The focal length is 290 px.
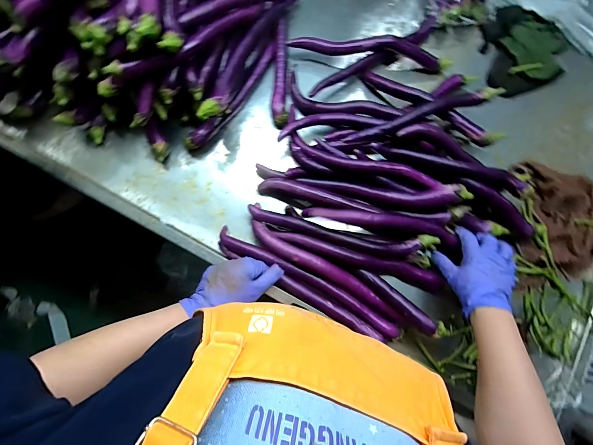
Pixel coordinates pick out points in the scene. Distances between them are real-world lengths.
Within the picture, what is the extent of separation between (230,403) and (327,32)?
756 millimetres

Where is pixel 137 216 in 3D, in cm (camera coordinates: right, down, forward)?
(-28.2, -1.0, 51.1)

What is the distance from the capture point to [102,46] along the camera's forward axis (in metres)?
0.414

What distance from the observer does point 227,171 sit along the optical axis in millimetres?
569

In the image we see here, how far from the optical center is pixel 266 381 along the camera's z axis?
19.1 centimetres

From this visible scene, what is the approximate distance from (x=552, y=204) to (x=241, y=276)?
0.629m

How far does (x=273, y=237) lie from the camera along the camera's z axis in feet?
1.629

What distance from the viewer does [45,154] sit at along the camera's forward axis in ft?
1.772

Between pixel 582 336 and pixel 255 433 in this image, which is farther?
pixel 582 336

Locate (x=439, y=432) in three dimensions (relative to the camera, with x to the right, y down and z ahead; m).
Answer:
(0.092, 0.136, 0.186)

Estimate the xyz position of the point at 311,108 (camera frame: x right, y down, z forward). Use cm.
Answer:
(3.0, -23.0, 57.8)

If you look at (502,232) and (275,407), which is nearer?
(275,407)

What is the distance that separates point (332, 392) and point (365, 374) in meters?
0.038

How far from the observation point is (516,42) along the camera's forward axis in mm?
707

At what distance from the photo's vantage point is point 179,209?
539 millimetres

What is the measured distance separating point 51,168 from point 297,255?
46.5 centimetres

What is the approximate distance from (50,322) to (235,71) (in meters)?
1.547

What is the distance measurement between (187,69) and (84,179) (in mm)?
276

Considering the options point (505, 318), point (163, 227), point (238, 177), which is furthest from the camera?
point (238, 177)

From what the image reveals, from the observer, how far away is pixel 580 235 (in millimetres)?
577

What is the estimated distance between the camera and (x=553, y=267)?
561mm

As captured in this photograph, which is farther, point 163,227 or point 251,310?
point 163,227

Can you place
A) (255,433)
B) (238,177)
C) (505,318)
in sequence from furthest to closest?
(238,177), (505,318), (255,433)
